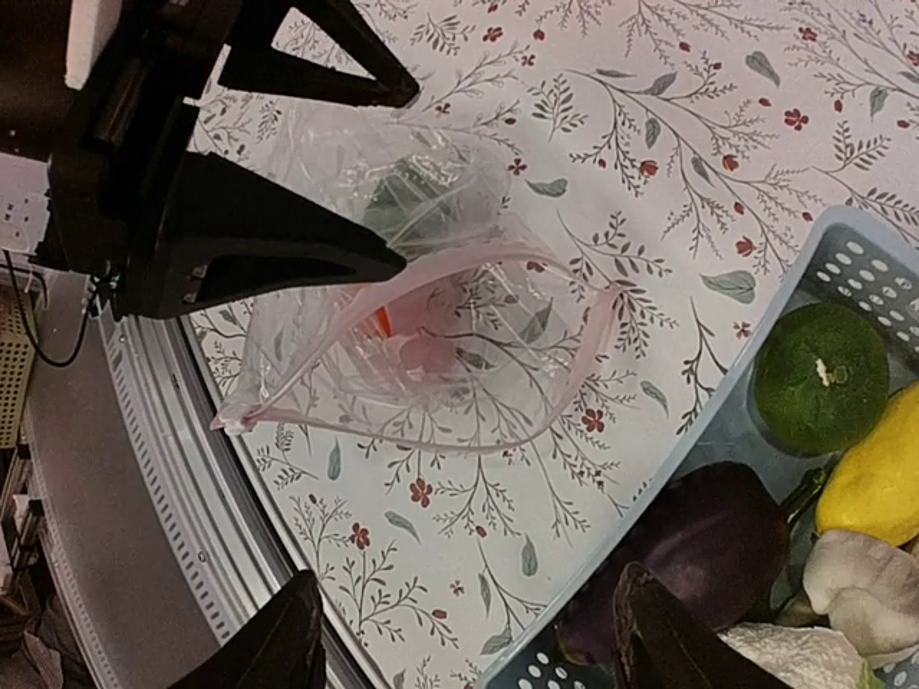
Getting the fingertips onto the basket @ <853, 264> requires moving 185 millimetres right, 46 millimetres up and 114 millimetres forward.
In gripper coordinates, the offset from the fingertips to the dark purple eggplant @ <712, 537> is 108 millimetres right, 66 millimetres down and 66 millimetres forward.
